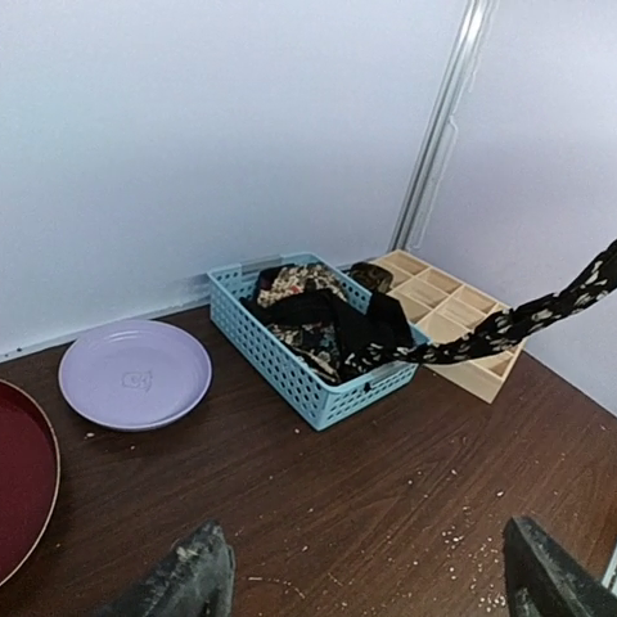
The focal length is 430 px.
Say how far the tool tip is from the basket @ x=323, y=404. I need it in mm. approximately 406 mm
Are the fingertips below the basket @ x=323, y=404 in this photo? yes
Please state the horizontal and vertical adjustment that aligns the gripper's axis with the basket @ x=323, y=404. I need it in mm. left by 53 mm, then down by 209 mm
